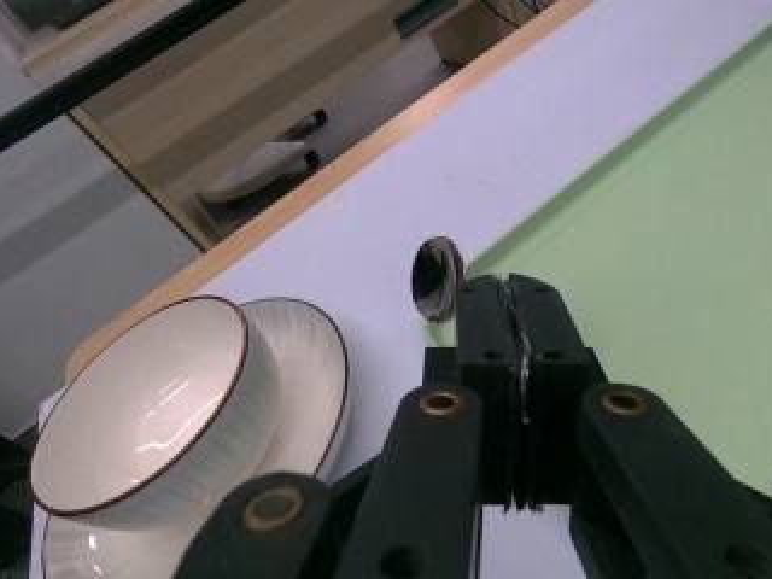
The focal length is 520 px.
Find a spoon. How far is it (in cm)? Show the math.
Position in the image: (437, 278)
Edge pixels: (431, 319), (443, 238)
Size in pixels = sqrt((443 - 431)**2 + (319 - 238)**2) = 82 px
Real size ~ 3.3 cm
Depth = focal length * real size / size in pixels = 520 * 3.3 / 82 = 20.9 cm
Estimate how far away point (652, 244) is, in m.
0.274
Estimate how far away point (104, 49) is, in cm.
105.1
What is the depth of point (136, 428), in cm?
26.9
